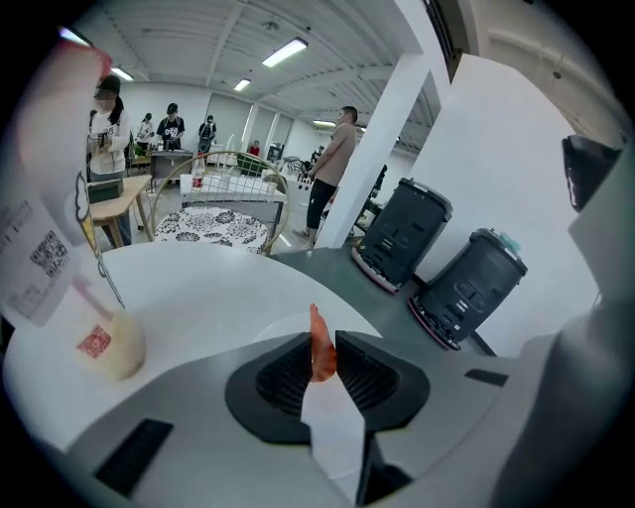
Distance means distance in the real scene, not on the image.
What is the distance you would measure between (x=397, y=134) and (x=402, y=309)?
5.508 ft

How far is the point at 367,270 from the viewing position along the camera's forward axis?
4.959ft

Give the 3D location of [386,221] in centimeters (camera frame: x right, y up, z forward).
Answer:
(65.9, 32.8, 135.9)

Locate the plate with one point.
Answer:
[283, 328]

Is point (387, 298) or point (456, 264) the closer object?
point (456, 264)

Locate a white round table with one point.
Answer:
(199, 279)

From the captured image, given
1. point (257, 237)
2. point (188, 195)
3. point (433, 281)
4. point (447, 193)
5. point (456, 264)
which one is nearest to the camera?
point (257, 237)

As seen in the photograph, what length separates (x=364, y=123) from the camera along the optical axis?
10.065ft

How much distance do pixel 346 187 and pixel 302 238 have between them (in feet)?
3.52

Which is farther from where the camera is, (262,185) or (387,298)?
(387,298)

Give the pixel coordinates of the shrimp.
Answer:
[319, 352]

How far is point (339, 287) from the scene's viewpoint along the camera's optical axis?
1236 mm

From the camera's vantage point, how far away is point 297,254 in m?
1.38

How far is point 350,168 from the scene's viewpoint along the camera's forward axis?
4.341ft

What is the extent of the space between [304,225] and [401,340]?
7.336 feet

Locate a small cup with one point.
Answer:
(112,346)

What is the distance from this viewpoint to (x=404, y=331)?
3.487 feet

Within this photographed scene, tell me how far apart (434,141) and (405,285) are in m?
1.94

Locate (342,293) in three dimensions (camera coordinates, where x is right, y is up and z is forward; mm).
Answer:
(197, -309, 1186)

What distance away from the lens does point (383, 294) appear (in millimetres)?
1373

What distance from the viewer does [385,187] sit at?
3885 millimetres
